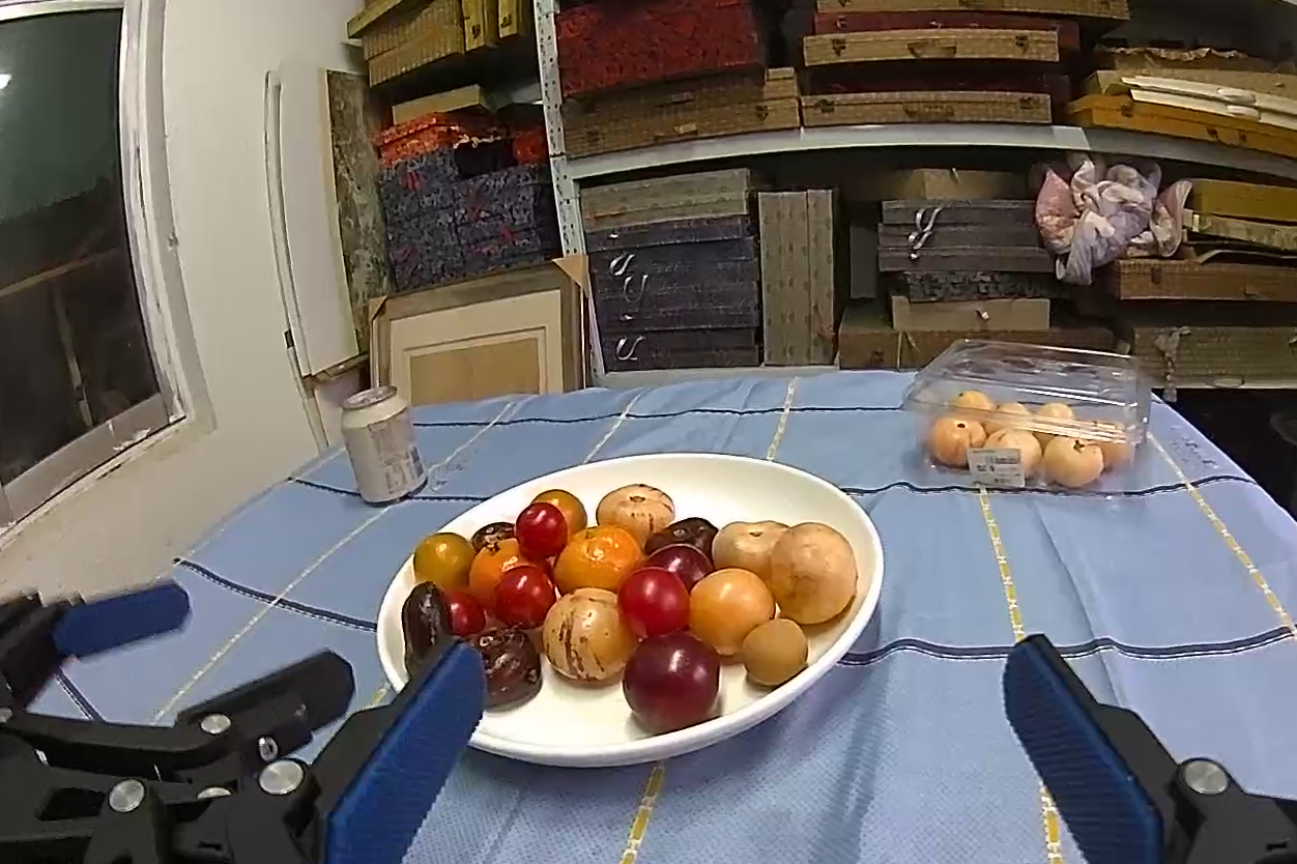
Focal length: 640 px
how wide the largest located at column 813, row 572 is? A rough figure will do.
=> approx. 4 centimetres
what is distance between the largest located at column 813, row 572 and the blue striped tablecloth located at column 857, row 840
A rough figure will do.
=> approx. 12 centimetres
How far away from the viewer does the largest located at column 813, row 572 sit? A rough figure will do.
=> approx. 27 centimetres
